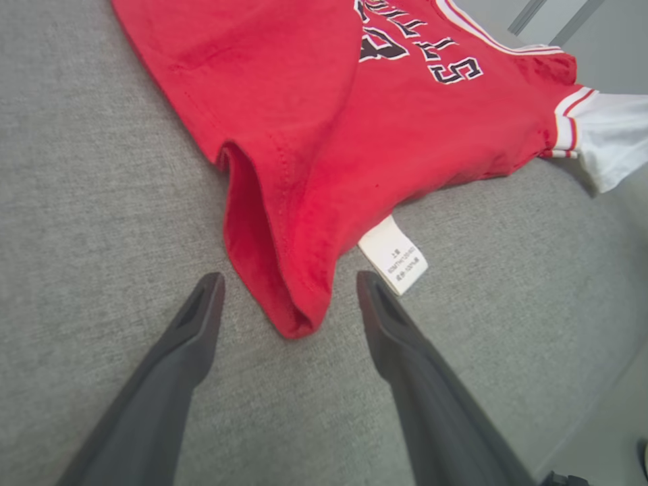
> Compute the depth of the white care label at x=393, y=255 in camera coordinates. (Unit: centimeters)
15 centimeters
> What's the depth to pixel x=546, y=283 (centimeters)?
20 centimeters
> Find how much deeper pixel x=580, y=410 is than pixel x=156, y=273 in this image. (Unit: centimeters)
6 centimeters
